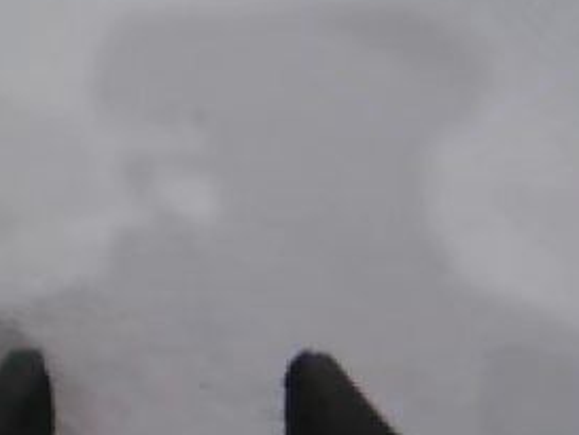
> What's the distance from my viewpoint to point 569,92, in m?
It's 0.237 meters away.
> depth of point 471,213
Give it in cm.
Maybe 23.8 centimeters.
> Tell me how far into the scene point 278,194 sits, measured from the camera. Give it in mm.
238 millimeters.
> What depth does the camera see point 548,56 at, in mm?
I'd say 237 millimeters.
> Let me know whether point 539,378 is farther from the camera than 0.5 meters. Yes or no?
No
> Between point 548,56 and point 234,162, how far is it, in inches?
Best guess: 2.8 inches.
